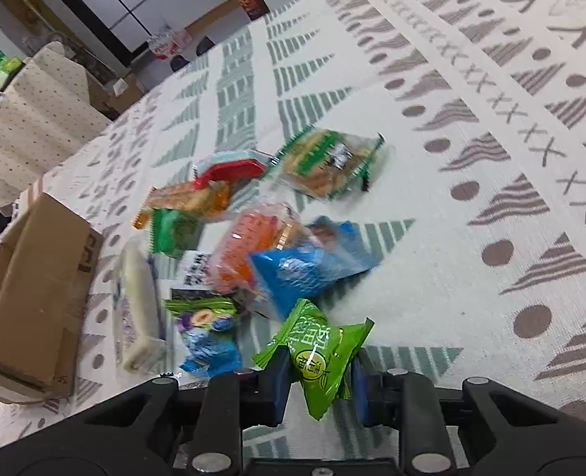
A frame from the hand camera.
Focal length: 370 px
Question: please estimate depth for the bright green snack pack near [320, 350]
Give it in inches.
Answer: Around 5.1 inches.

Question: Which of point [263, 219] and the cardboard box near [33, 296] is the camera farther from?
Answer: The cardboard box near [33, 296].

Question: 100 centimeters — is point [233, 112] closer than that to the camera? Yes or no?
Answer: Yes.

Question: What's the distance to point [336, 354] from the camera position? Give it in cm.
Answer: Around 12.9 centimeters.

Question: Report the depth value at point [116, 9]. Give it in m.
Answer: Around 2.557 meters.

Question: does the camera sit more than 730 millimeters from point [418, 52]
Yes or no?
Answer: No.

